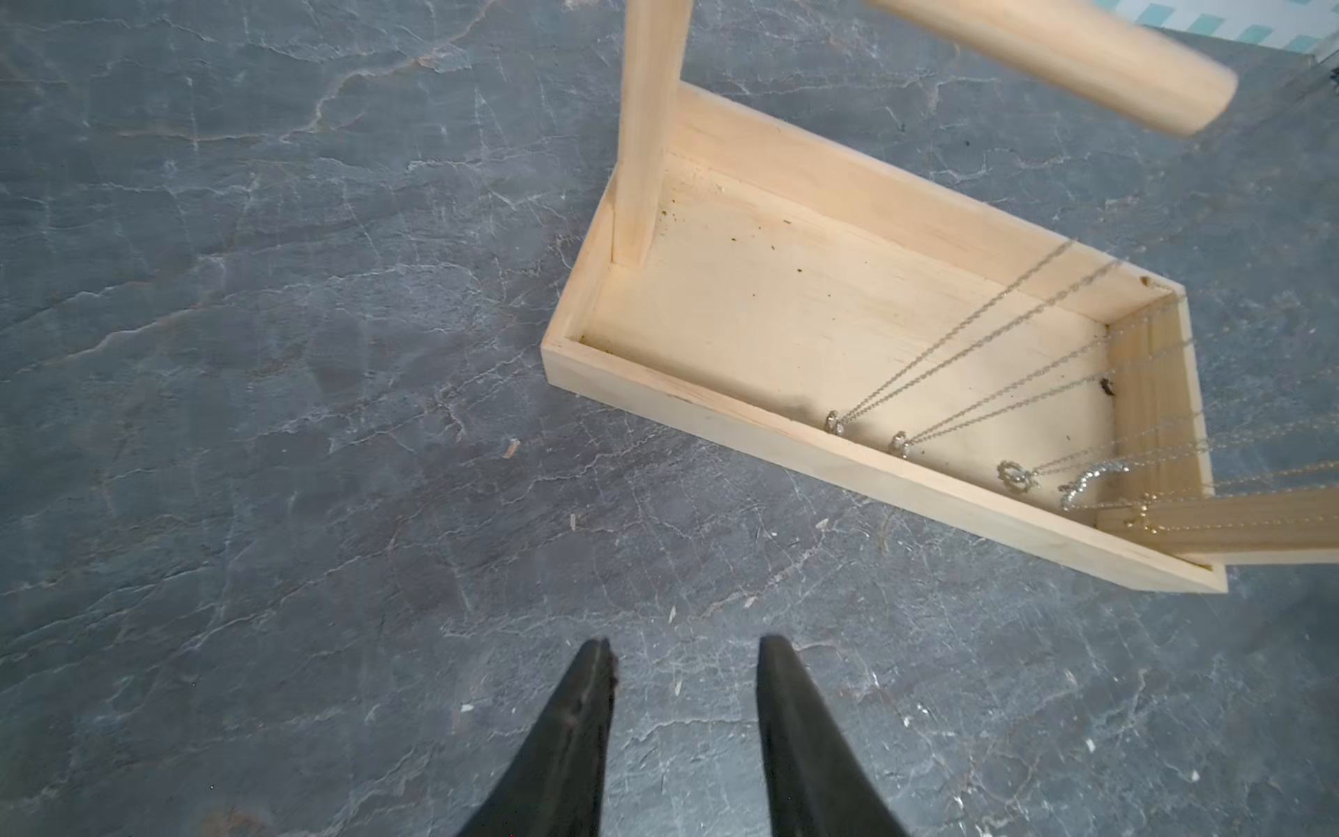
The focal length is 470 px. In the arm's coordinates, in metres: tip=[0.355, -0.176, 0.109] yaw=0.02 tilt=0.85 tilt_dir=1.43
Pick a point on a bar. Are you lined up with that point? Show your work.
Bar: at (1072, 65)
Where the gripper would land if lowered vertically: (630, 636)
Gap right in the picture ~ 0.085 m
Gap up in the picture ~ 0.120 m
Picture right, in the arm's axes = (cos(yaw), sin(yaw)) = (cos(0.02), sin(0.02)) = (1.000, 0.020)
Picture up, in the arm's axes = (-sin(yaw), cos(yaw)) = (-0.020, 1.000)
Move = gap right * picture right + gap up * picture up = 0.085 * (1.000, 0.020) + 0.120 * (-0.020, 1.000) = (0.083, 0.122) m
Target = tip + move = (0.355, -0.176) + (0.083, 0.122) = (0.438, -0.054) m
Distance to move = sqrt(0.083**2 + 0.122**2) = 0.148 m
Lined up (within 0.02 m)? 0.148 >= 0.02, so no
